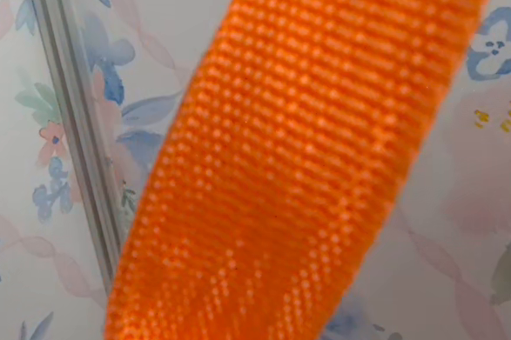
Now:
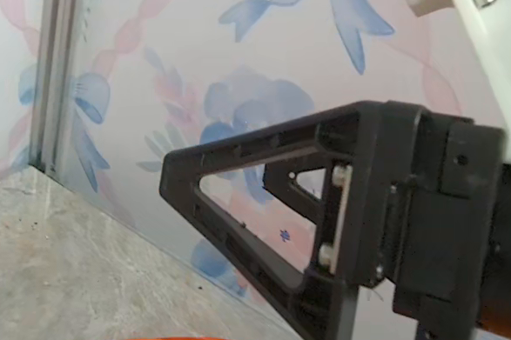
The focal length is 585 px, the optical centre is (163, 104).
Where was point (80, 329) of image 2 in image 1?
out of view
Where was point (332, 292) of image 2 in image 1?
moved
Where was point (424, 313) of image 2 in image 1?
moved
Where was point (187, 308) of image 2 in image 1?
out of view
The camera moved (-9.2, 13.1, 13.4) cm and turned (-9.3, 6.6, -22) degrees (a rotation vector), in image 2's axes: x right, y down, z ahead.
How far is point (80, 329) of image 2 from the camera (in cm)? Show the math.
Same point in image 1: out of view, so can't triangulate
Depth ≈ 54.1 cm
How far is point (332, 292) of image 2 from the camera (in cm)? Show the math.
Same point in image 1: it moved, so can't triangulate
Depth ≈ 16.4 cm
